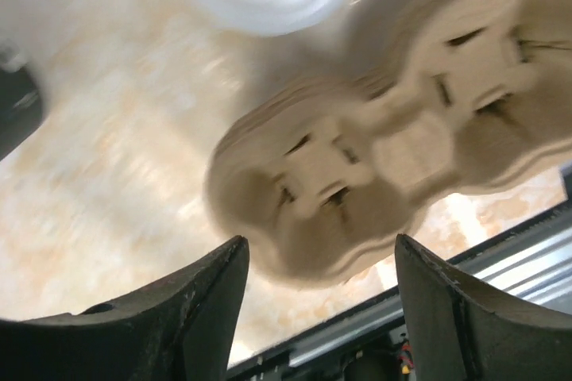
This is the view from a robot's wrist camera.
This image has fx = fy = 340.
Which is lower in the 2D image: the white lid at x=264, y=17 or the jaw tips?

the jaw tips

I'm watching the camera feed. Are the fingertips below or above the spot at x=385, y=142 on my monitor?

below

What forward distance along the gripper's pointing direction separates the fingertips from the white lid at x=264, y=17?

8.8 centimetres

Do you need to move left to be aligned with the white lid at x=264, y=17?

yes

